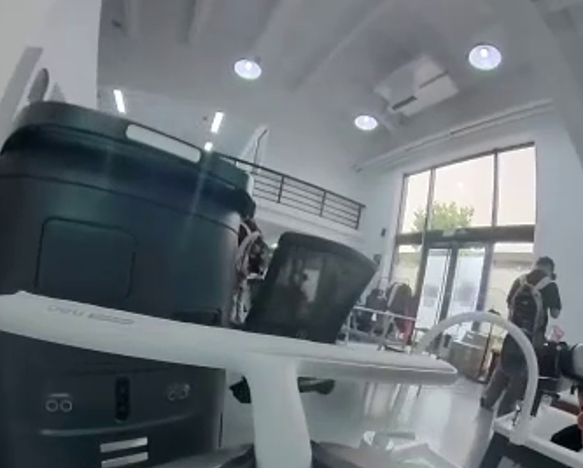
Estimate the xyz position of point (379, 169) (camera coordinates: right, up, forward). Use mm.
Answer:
(2247, 1738, 6930)

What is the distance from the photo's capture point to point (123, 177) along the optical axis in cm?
41.4

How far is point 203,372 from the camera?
1.668 ft

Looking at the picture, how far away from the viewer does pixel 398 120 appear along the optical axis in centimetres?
600.4

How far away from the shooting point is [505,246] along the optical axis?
4.221 m

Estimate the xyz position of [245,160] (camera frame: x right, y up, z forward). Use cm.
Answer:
(-105.7, 177.1, 639.5)

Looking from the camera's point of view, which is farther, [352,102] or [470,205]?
[352,102]

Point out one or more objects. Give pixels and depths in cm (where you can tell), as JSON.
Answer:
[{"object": "handle", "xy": [282, 440], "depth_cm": 7.5}, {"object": "blade", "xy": [161, 330]}]

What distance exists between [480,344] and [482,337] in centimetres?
20.6

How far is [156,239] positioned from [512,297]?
3090 millimetres

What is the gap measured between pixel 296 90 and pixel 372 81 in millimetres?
1705

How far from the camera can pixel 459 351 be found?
11.867ft

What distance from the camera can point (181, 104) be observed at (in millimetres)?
5558

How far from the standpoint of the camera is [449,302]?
188.29 inches

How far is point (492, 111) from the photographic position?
4289mm

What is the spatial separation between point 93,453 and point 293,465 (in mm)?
537

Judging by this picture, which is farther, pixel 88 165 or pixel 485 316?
pixel 88 165
